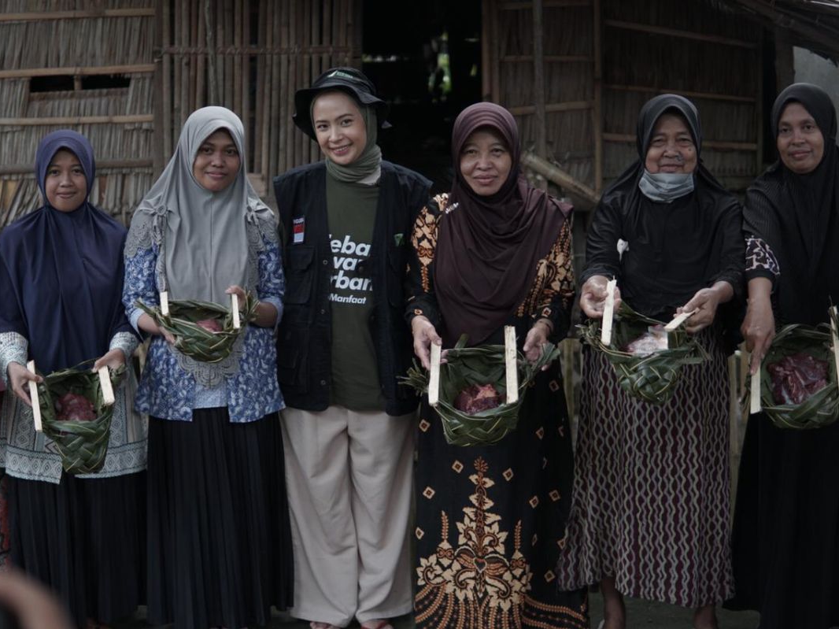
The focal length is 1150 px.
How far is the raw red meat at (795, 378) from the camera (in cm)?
401.2
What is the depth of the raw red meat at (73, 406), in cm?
421.9
